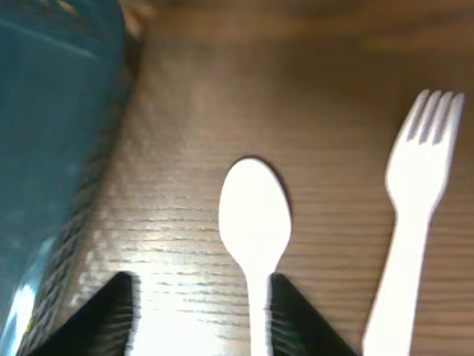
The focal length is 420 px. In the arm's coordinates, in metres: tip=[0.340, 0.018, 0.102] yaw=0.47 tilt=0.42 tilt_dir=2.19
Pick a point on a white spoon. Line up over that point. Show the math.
White spoon: pixel (255, 211)
Where the gripper would land: (215, 221)
Gap right in the picture: about 0.021 m
Gap up in the picture: about 0.005 m
Picture right, in the arm's axes = (cos(yaw), sin(yaw)) = (cos(0.47), sin(0.47)) = (0.892, 0.453)
Picture up, in the arm's axes = (-sin(yaw), cos(yaw)) = (-0.453, 0.892)
Move = gap right * picture right + gap up * picture up = 0.021 * (0.892, 0.453) + 0.005 * (-0.453, 0.892) = (0.016, 0.014) m
New position = tip + move = (0.340, 0.018) + (0.016, 0.014) = (0.356, 0.032) m
Length of the move = sqrt(0.016^2 + 0.014^2) = 0.021 m
Lined up already (within 0.02 m)? 0.021 >= 0.02, so no
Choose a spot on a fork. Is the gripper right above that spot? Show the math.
Fork: pixel (424, 142)
Where the gripper would land: (215, 221)
Gap right in the picture: about 0.100 m
Gap up in the picture: about 0.039 m
Picture right, in the arm's axes = (cos(yaw), sin(yaw)) = (cos(0.47), sin(0.47)) = (0.892, 0.453)
Picture up, in the arm's axes = (-sin(yaw), cos(yaw)) = (-0.453, 0.892)
Move = gap right * picture right + gap up * picture up = 0.100 * (0.892, 0.453) + 0.039 * (-0.453, 0.892) = (0.072, 0.080) m
New position = tip + move = (0.340, 0.018) + (0.072, 0.080) = (0.412, 0.098) m
Length of the move = sqrt(0.072^2 + 0.080^2) = 0.108 m
Lined up (within 0.02 m)? 0.108 >= 0.02, so no
